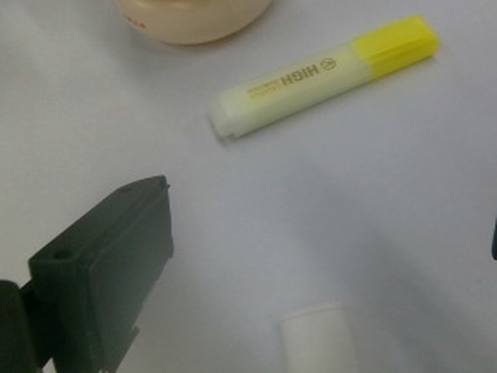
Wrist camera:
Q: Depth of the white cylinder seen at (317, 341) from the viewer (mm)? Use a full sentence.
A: The distance from the camera to the white cylinder seen at (317, 341) comes out to 141 millimetres.
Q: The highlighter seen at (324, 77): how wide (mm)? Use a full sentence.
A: The real width of the highlighter seen at (324, 77) is roughly 21 millimetres.
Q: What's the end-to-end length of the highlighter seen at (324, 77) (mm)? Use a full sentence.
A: The estimated length of the highlighter seen at (324, 77) is 120 millimetres.
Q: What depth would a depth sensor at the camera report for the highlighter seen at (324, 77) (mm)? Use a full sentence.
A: The depth of the highlighter seen at (324, 77) is 183 millimetres.
